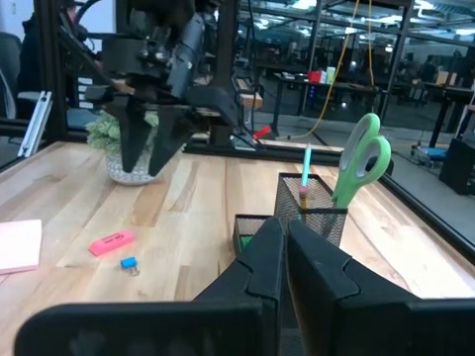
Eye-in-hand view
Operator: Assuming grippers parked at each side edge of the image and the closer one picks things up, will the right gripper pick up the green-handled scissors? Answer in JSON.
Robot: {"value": "yes"}
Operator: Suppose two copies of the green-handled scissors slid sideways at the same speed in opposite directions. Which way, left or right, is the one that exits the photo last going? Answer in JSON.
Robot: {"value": "left"}
